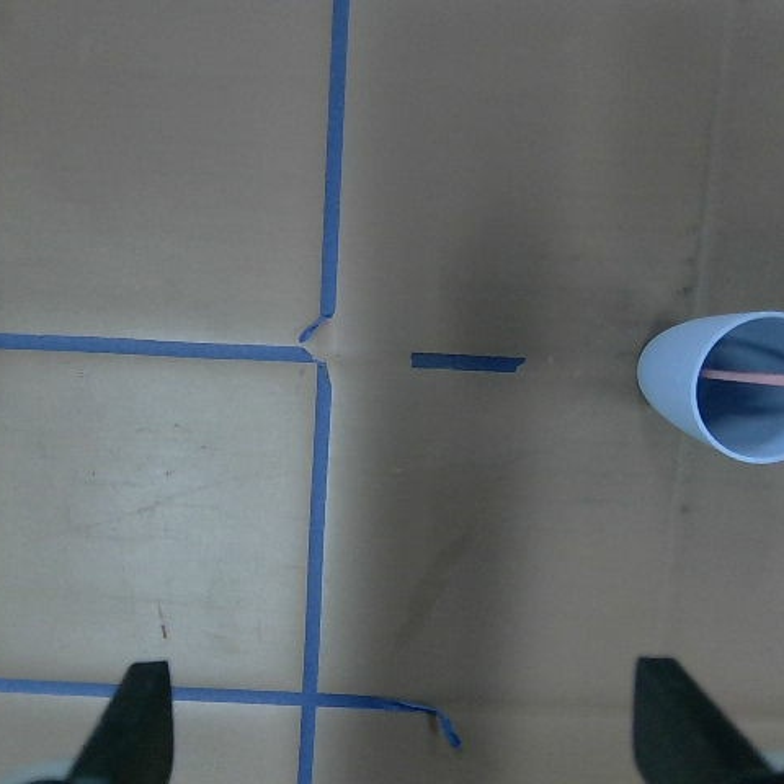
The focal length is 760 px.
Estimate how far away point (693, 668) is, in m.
0.521
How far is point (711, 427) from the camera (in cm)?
46.8
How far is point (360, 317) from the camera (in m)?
0.490
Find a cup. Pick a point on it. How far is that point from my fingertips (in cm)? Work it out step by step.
Where the fingertips would meet: pixel (407, 666), depth ≈ 16.0 cm
Cup: pixel (673, 378), depth ≈ 42.5 cm
Forward = object depth - fingertip depth = 42.5 - 16.0 = 26.5 cm
Right of the fingertips ≈ 16.9 cm
Down from the fingertips ≈ -6.6 cm
Distance = sqrt(forward^2 + right^2 + down^2) = sqrt(26.5^2 + 16.9^2 + (-6.6)^2) = 32.1 cm
